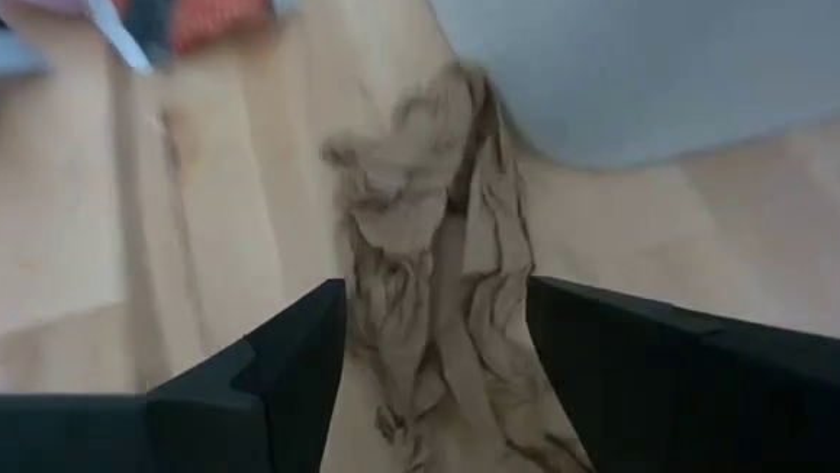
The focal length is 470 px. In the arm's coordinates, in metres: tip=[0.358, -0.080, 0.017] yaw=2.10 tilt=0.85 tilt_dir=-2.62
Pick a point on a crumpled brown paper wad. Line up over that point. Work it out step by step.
Crumpled brown paper wad: pixel (433, 270)
Going straight down, the gripper lands at: (431, 314)
Gap right in the image ≈ 0.000 m
Gap up in the image ≈ 0.013 m
Image right, in the arm's axes = (cos(yaw), sin(yaw)) = (cos(2.10), sin(2.10)) = (-0.505, 0.863)
Image up, in the arm's axes = (-sin(yaw), cos(yaw)) = (-0.863, -0.505)
Move = gap right × image right + gap up × image up = 0.000 × (-0.505, 0.863) + 0.013 × (-0.863, -0.505) = (-0.011, -0.007) m
Target = tip + move = (0.358, -0.080) + (-0.011, -0.007) = (0.347, -0.087) m
Distance to move = √((-0.011)² + (-0.007)²) = 0.013 m
Lined up to begin with (within 0.02 m)? 0.013 < 0.02, so yes
